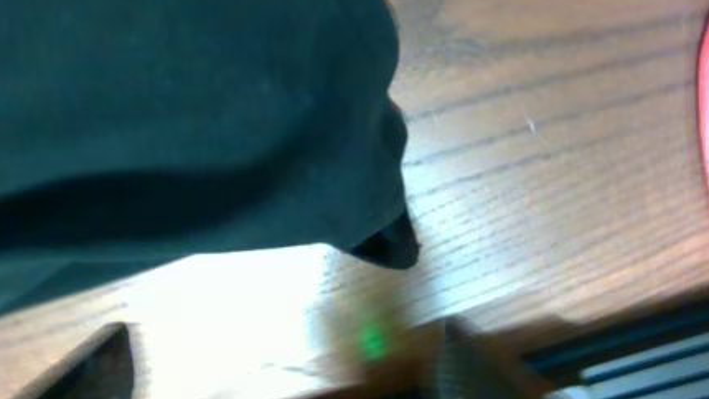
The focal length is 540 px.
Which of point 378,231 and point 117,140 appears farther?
point 378,231

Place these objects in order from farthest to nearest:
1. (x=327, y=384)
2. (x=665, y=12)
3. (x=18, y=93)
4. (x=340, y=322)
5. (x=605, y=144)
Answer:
1. (x=327, y=384)
2. (x=340, y=322)
3. (x=605, y=144)
4. (x=665, y=12)
5. (x=18, y=93)

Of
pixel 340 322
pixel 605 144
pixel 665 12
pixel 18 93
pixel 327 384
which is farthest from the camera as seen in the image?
pixel 327 384

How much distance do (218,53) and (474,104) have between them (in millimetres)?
106

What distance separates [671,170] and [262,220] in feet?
0.600

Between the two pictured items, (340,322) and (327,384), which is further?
(327,384)

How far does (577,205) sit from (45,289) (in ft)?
0.835

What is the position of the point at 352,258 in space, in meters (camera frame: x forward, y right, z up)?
(0.260, -0.002, -0.028)

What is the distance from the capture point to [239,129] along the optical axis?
21.5 centimetres

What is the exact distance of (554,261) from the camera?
276 mm

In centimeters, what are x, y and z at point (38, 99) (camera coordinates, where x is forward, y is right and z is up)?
(19.3, -12.4, 3.9)

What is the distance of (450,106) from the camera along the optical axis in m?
0.226

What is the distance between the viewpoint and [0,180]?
206mm

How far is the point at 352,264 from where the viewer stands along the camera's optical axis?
0.858 feet

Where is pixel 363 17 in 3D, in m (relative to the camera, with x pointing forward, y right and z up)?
(0.201, 0.003, 0.069)

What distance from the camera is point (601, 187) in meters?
0.256

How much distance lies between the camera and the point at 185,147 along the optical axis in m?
0.215

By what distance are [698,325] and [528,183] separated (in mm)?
121

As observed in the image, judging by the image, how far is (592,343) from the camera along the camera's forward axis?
300mm

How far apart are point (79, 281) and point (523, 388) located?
0.229 metres

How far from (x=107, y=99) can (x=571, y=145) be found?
0.640ft

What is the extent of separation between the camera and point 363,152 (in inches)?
8.91

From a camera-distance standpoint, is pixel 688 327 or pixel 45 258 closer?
pixel 45 258
